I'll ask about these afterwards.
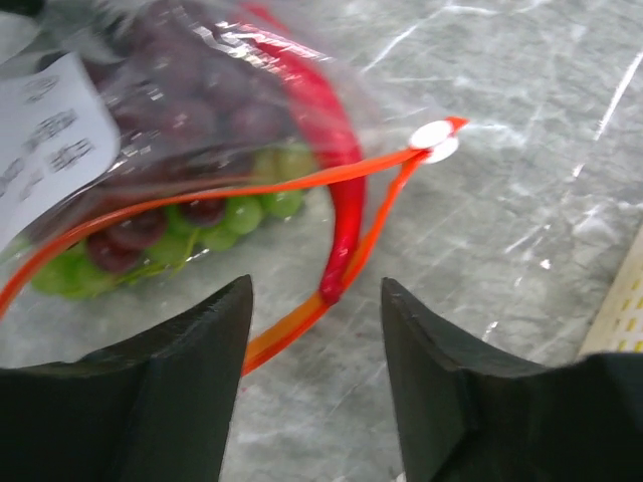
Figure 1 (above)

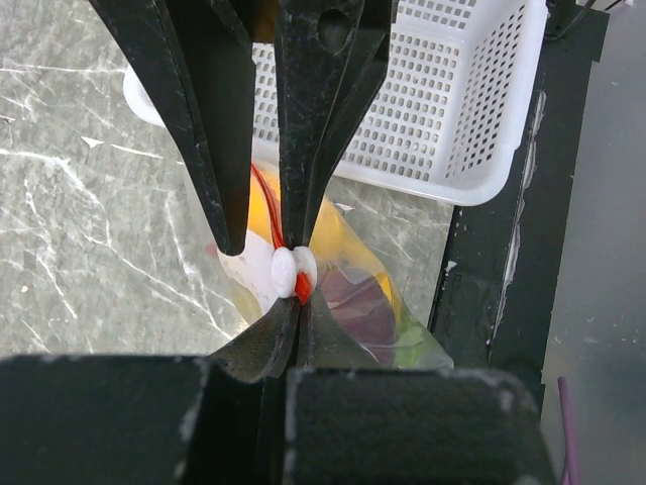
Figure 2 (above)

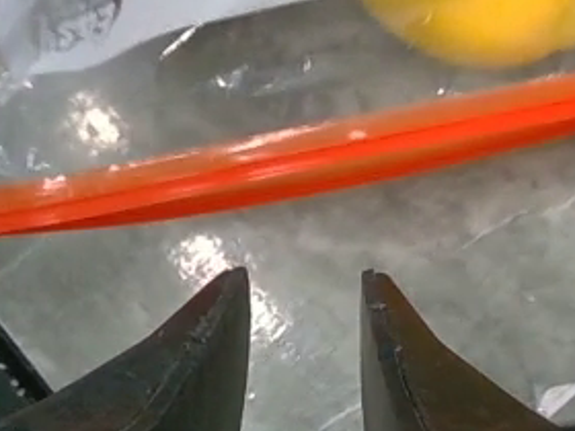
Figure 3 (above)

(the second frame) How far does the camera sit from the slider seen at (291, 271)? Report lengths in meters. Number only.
0.120
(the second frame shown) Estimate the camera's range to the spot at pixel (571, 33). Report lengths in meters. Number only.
0.465
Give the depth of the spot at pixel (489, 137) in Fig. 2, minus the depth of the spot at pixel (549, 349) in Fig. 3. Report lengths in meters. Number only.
0.130
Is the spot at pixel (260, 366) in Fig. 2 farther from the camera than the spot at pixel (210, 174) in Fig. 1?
No
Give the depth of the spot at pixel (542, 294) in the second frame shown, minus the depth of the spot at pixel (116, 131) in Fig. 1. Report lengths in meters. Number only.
0.295
